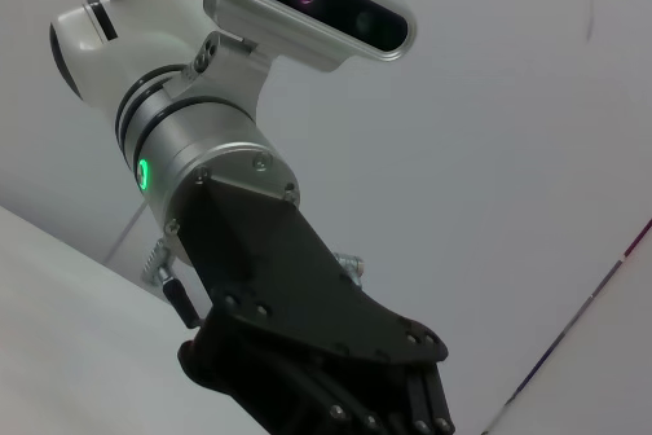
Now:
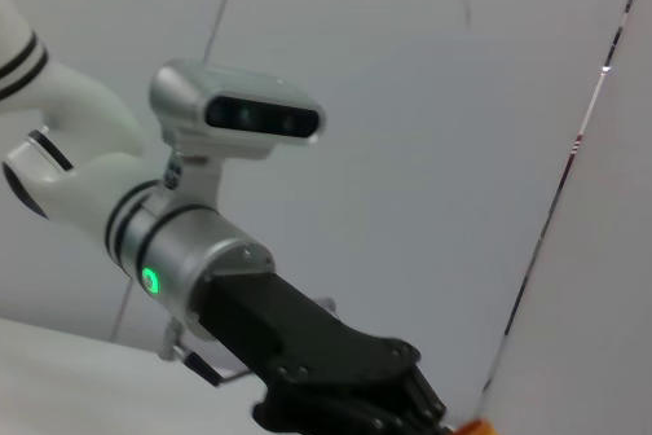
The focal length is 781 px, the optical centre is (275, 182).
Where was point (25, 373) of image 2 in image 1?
[4, 265]
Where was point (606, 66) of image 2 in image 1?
out of view
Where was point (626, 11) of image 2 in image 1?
out of view
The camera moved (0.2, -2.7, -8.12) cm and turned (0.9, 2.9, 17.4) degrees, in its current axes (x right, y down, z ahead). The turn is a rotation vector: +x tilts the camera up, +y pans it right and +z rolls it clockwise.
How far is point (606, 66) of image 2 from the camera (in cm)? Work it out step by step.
In image 1: out of view, so can't triangulate
Depth ≈ 91.9 cm
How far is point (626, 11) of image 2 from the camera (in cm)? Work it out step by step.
In image 1: out of view, so can't triangulate
Depth ≈ 90.6 cm
